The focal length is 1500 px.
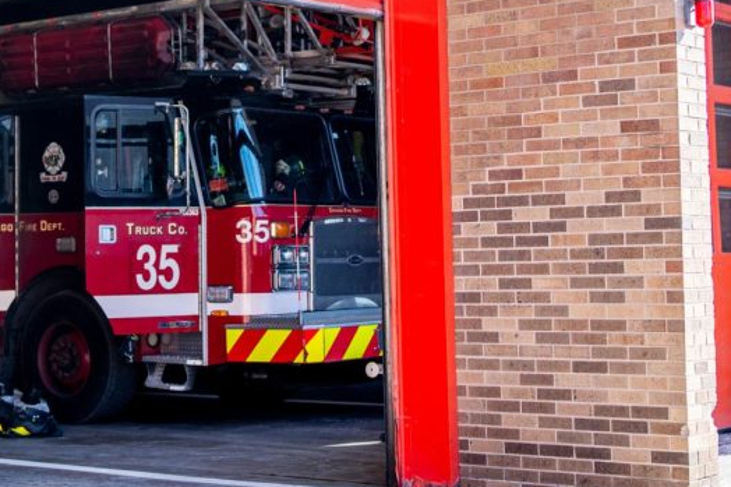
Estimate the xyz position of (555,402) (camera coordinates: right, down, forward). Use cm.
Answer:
(100, 84, 816)

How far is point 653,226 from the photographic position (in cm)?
787

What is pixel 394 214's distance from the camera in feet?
28.3

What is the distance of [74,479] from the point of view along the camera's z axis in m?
9.40

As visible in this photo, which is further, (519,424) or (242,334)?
(242,334)

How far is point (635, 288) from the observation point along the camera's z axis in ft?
26.0

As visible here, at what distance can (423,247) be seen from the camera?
28.0 feet

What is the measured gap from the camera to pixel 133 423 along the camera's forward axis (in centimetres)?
1281

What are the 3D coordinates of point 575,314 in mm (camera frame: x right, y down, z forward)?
(1095, 370, 8098)

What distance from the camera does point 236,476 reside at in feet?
31.0

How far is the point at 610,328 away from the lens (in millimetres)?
7993

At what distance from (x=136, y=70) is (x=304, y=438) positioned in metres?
3.40

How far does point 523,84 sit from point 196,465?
3.52 m

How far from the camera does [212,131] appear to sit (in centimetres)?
1231

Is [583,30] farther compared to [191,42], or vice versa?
[191,42]

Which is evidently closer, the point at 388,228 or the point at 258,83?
the point at 388,228

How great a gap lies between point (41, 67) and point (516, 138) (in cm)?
622

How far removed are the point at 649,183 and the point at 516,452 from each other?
5.30 ft

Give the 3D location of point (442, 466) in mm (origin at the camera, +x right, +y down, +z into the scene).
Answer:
(419, 1229, 8471)

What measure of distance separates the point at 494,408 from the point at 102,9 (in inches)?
252

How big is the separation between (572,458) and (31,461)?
13.3ft
